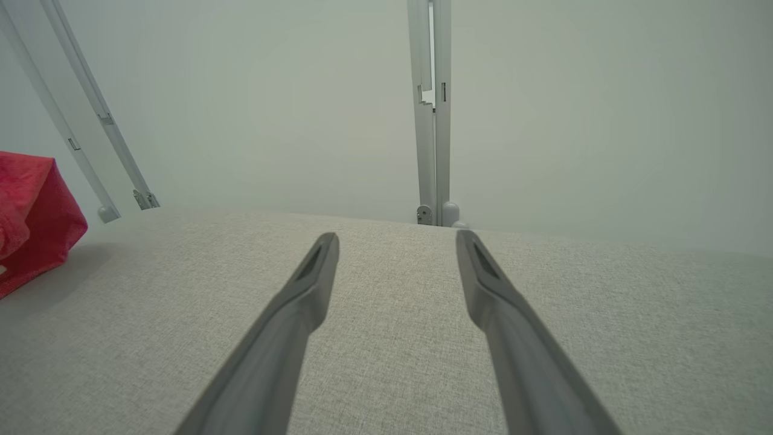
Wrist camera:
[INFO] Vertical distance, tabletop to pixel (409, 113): 101 millimeters
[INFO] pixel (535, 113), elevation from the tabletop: 93 millimeters
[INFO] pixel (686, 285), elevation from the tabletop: 0 millimeters
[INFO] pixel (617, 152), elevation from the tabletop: 20 millimeters
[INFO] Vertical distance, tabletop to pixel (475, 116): 89 millimeters
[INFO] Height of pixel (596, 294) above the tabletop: 0 millimeters
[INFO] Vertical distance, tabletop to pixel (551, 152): 17 millimeters
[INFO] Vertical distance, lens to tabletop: 195 millimeters
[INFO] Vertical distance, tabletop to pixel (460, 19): 258 millimeters
